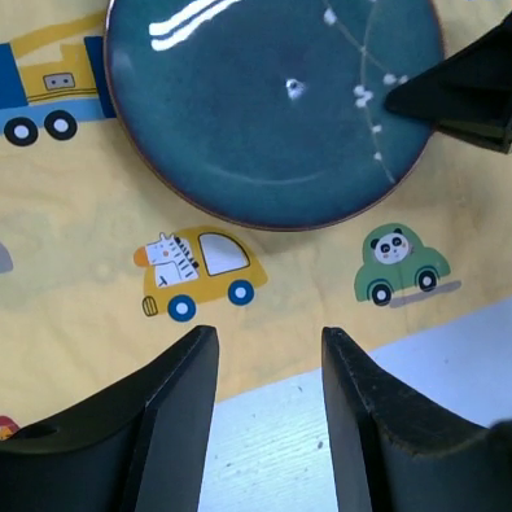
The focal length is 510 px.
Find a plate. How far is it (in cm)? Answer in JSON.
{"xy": [270, 92], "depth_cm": 34.1}
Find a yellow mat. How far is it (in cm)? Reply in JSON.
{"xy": [23, 261], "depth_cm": 30.2}
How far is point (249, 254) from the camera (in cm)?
35.4
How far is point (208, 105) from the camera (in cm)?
32.7
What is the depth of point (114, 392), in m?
0.095
